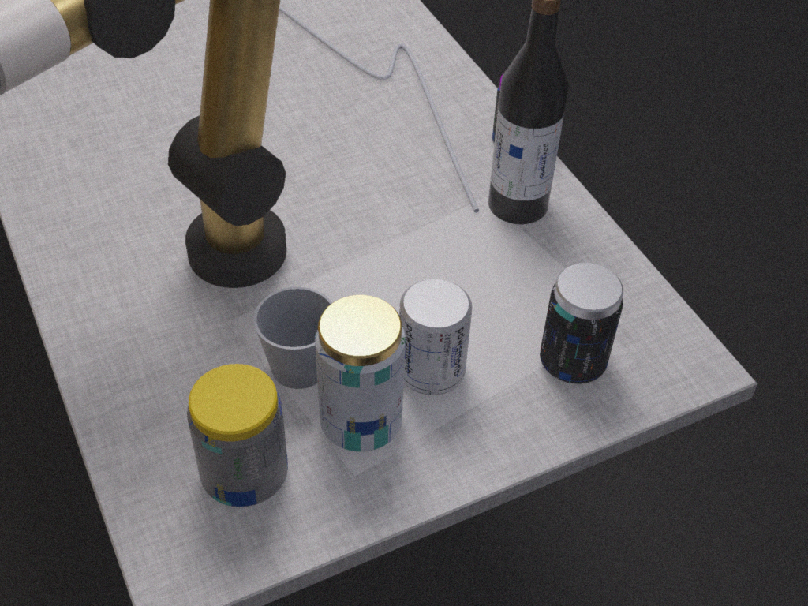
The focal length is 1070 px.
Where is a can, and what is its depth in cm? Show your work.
Position in the image: (435, 335)
Endpoints: (435, 279), (435, 394)
Size in the image = 394 - 279 = 115 px
Physical size: about 12.4 cm
Depth = focal length * physical size / size in the image = 1070 * 12.4 / 115 = 115.4 cm
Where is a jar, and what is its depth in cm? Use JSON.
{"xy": [237, 435], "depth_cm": 96.2}
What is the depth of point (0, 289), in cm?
223.1
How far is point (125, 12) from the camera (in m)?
0.968
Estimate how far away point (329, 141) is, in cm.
142.6
